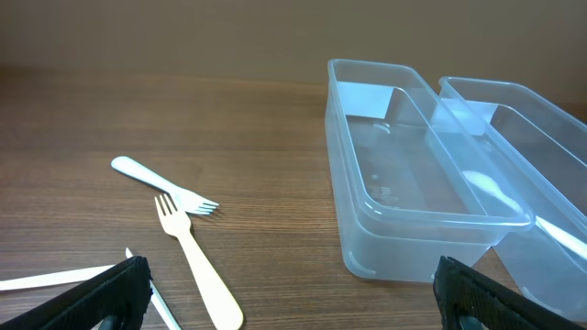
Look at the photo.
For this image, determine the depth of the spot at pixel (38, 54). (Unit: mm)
543mm.
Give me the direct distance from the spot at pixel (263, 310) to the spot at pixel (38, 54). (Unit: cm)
62.7cm.
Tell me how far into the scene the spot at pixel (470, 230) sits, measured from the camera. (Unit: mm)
215mm.
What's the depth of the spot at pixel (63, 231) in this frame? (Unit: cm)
28.4cm.
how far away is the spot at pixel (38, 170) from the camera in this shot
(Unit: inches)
13.6in.
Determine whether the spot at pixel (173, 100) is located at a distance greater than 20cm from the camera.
Yes.
